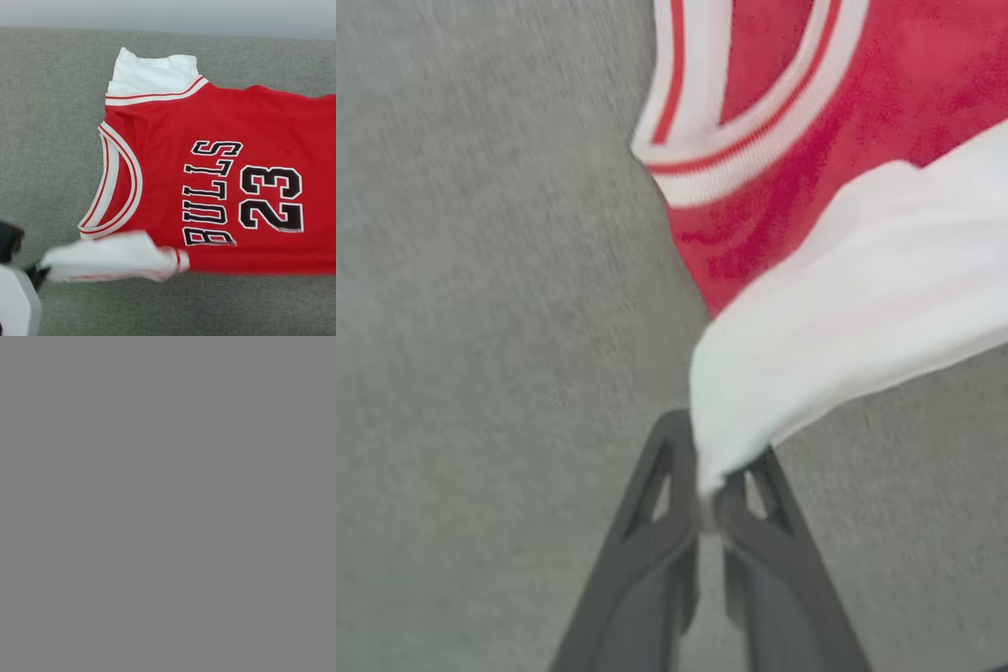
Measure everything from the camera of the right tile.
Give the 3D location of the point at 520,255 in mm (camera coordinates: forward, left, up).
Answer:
(202, 44, 24)

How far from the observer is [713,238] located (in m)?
0.190

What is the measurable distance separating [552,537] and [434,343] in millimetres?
66

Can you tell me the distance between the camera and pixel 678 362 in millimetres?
200

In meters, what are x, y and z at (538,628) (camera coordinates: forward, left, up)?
(0.205, 0.039, -0.085)

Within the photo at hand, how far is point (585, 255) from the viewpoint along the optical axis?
200 millimetres

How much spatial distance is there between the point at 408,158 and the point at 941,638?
216 millimetres

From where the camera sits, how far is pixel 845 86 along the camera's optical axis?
7.06 inches

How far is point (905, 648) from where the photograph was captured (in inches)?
8.07

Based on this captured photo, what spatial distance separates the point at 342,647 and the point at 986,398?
0.673ft

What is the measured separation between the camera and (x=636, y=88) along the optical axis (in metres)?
0.200

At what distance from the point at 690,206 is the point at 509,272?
57mm

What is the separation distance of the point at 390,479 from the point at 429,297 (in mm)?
55

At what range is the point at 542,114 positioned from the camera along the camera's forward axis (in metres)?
0.203

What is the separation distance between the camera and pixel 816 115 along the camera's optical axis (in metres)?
0.181

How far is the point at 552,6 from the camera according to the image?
20.5 centimetres

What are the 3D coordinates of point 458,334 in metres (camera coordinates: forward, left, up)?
(0.205, 0.062, 0.001)

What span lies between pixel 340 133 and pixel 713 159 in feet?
0.374
